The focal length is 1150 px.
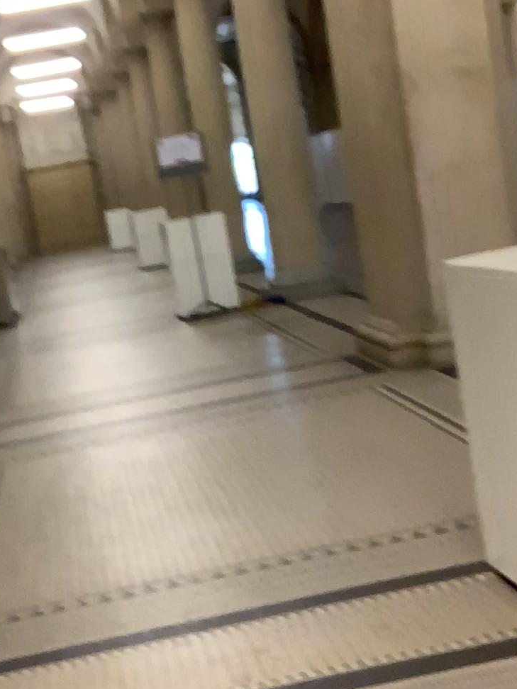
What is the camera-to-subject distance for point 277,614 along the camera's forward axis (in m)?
3.55

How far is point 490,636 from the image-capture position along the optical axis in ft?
10.4

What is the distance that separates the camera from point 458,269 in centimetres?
321

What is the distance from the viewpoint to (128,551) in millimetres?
4385

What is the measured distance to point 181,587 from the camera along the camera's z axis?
154 inches

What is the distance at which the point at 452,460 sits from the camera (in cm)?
491

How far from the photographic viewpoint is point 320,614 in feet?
11.5

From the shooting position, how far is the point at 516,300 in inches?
122
